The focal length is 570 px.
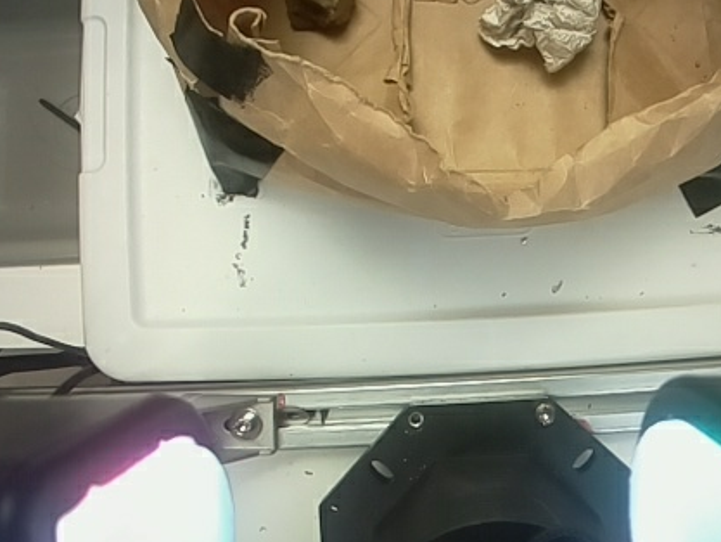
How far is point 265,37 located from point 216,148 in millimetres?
79

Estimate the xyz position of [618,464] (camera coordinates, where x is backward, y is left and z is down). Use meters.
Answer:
(-0.260, -0.120, 0.091)

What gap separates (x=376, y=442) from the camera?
27.3 centimetres

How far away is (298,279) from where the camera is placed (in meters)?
0.290

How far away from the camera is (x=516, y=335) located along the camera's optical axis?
27.7cm

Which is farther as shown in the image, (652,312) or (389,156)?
(652,312)

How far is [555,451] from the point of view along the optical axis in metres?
0.260

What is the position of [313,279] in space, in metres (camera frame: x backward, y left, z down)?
(-0.289, 0.023, 0.004)

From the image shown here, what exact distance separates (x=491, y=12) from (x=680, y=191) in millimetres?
129

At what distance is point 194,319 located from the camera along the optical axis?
0.297 metres

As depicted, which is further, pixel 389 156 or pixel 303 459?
pixel 303 459

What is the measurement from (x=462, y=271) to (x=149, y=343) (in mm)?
163

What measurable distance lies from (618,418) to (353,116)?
204mm

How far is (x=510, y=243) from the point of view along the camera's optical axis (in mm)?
278

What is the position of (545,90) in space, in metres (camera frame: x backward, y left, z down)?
(-0.274, -0.092, -0.090)

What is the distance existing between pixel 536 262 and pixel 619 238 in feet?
0.142

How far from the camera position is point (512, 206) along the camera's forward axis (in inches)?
5.88

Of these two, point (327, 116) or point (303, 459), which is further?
point (303, 459)

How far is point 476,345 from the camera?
28.0cm

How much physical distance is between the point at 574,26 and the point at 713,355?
0.174m

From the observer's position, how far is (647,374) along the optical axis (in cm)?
26.8
